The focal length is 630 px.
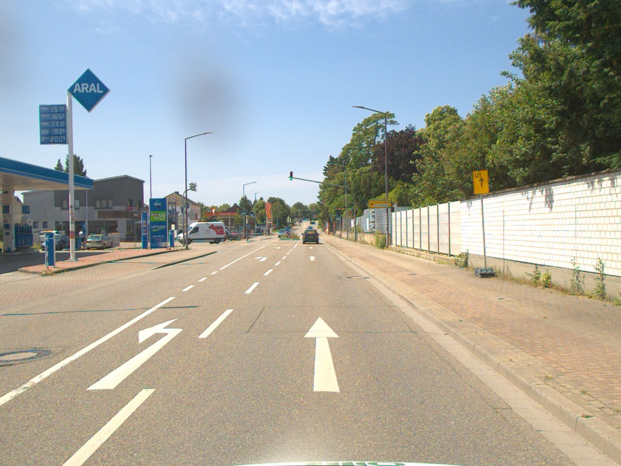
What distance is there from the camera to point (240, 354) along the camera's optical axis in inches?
299

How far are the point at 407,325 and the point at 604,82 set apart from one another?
453cm

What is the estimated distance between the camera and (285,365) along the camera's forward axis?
705 cm

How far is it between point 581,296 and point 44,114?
89.9 feet

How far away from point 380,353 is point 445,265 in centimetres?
1523

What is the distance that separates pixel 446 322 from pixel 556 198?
5496 mm

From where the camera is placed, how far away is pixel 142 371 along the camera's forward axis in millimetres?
6782

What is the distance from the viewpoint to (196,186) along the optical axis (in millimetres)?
71882

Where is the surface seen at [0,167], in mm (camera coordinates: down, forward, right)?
(-3106, 31612, -15508)

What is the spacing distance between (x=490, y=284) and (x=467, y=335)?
6854 mm

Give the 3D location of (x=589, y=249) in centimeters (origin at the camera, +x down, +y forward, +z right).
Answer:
(31, 1210, 544)

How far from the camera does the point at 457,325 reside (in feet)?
30.4

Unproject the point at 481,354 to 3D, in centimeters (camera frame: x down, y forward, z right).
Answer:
(143, 767, 210)

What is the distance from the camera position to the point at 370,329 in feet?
31.4

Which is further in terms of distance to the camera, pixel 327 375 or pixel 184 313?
pixel 184 313

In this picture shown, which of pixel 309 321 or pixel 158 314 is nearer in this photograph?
pixel 309 321

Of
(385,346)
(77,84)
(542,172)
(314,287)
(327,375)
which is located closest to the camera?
(327,375)

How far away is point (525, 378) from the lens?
6.21 metres

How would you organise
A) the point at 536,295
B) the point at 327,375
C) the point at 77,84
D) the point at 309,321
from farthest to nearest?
the point at 77,84 > the point at 536,295 > the point at 309,321 > the point at 327,375

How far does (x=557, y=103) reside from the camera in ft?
43.0

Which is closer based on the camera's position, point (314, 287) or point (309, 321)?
point (309, 321)

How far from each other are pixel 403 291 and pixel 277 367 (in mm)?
7746

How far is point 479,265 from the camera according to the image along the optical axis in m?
19.9
